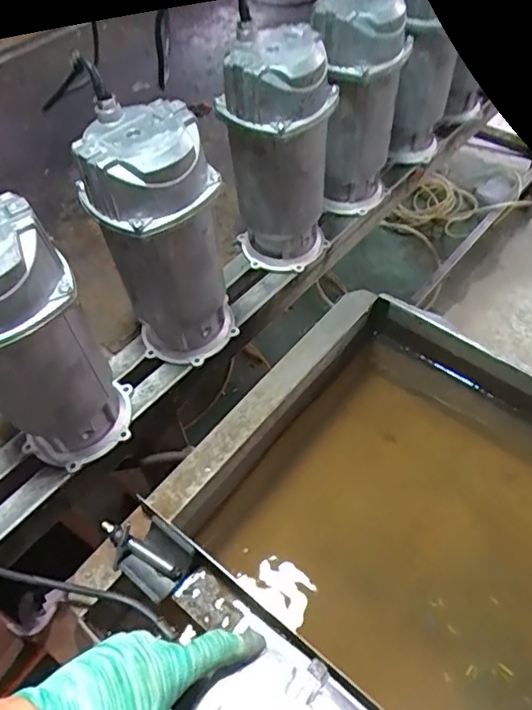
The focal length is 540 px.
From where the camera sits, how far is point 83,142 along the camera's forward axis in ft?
1.66

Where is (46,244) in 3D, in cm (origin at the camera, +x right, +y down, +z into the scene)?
(-18.7, -9.4, 46.1)

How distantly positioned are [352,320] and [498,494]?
0.33 metres

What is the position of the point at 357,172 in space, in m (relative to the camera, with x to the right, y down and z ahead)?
(0.137, -0.272, 0.808)

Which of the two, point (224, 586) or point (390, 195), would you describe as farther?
point (390, 195)

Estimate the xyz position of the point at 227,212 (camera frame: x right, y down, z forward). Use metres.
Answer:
(-0.064, -0.239, 0.911)

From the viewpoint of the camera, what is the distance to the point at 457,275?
74.68 inches

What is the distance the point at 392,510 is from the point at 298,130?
534mm

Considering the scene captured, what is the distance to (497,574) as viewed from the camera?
2.383 feet

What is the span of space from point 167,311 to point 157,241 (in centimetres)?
13.6

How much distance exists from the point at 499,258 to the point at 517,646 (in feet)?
5.14

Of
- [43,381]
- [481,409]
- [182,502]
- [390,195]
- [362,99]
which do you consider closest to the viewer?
[43,381]

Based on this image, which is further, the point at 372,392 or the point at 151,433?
the point at 372,392

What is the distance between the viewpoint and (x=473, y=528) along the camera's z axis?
30.06 inches

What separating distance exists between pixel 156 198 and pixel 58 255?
106 mm

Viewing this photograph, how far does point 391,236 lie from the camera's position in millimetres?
2056

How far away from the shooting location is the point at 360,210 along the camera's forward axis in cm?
88.3

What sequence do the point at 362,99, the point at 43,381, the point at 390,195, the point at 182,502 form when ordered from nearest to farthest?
1. the point at 43,381
2. the point at 182,502
3. the point at 362,99
4. the point at 390,195

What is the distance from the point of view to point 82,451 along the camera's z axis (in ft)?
2.09

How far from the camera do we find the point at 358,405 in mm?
833

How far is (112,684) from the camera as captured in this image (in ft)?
1.10

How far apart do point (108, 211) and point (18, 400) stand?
0.672 ft

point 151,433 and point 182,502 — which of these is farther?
point 151,433
